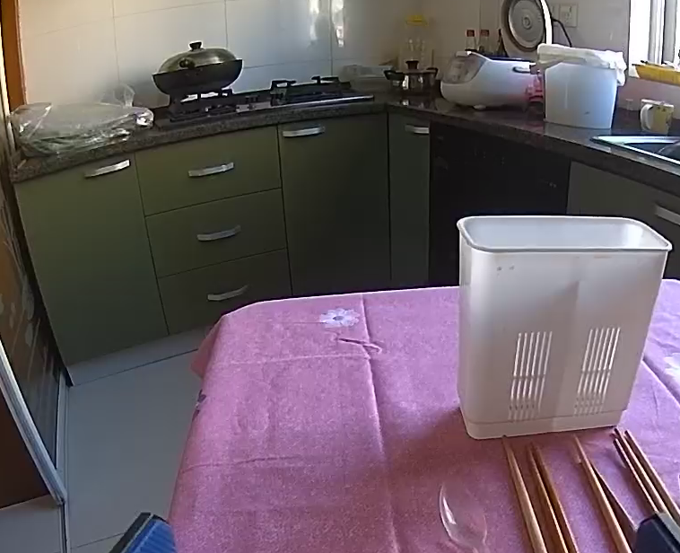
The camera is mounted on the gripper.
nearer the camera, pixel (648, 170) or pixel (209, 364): pixel (209, 364)
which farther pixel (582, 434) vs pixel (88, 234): pixel (88, 234)
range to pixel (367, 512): 34 centimeters
